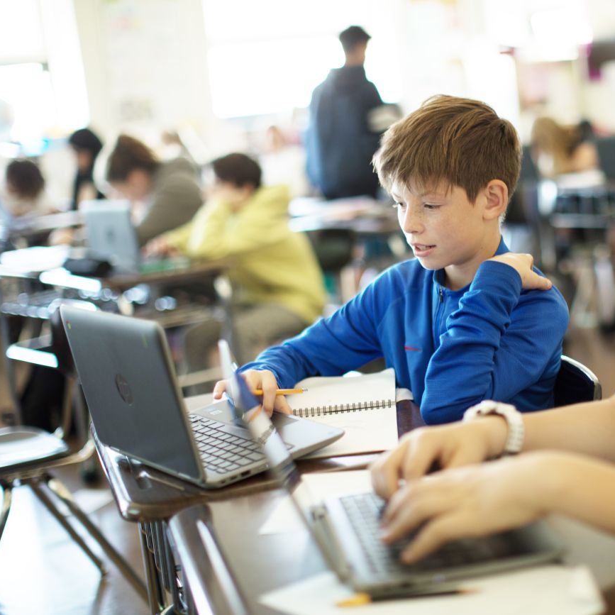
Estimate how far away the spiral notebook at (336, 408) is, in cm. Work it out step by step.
Edges: (287, 401), (396, 389)
Actual span: about 15.2 cm
Apparent span = sqrt((396 - 287)^2 + (401 - 389)^2) = 110 px
Focal length: about 920 px
Depth = focal length * actual span / apparent span = 920 * 15.2 / 110 = 127.1 cm
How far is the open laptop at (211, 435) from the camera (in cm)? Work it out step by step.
Edges: (59, 308), (309, 453)
Actual span: about 33.3 cm
Apparent span = sqrt((309 - 59)^2 + (453 - 308)^2) = 289 px
Depth = focal length * actual span / apparent span = 920 * 33.3 / 289 = 106.0 cm
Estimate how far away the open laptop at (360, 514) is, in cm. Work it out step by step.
Edges: (264, 447), (560, 557)
Actual span: about 24.8 cm
Apparent span = sqrt((560 - 264)^2 + (557 - 447)^2) = 316 px
Depth = focal length * actual span / apparent span = 920 * 24.8 / 316 = 72.2 cm
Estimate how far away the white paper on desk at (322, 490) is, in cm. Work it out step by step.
Edges: (258, 530), (369, 473)
Actual span: about 12.7 cm
Apparent span = sqrt((369 - 258)^2 + (530 - 473)^2) = 125 px
Depth = focal length * actual span / apparent span = 920 * 12.7 / 125 = 93.5 cm
